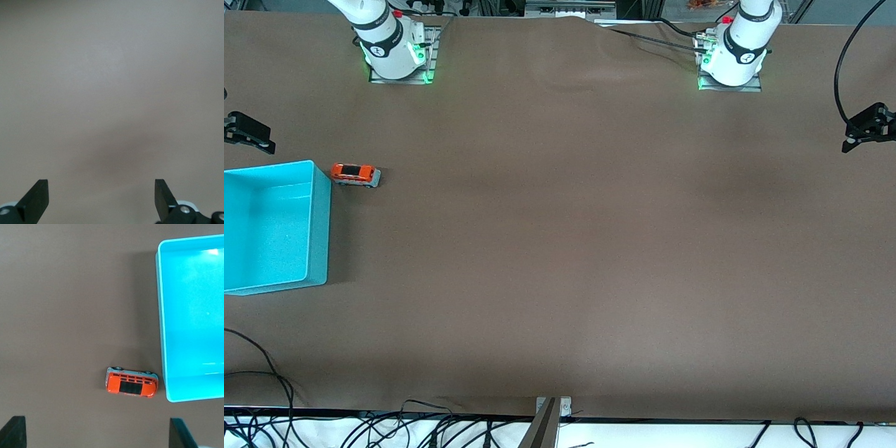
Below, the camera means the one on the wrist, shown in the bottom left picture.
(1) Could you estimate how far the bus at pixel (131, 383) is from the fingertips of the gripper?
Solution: 39.3 cm
